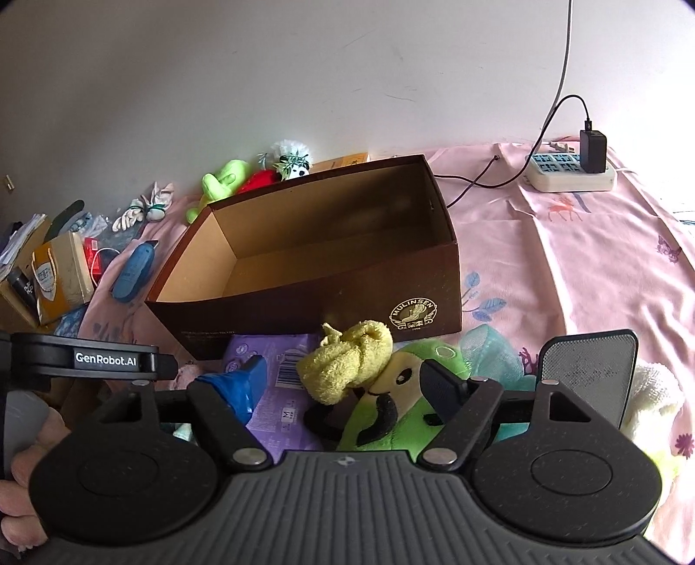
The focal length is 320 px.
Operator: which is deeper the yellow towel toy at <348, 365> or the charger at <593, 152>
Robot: the charger
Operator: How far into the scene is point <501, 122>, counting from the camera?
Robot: 58.0 centimeters
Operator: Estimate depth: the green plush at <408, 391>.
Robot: 20.4 centimeters
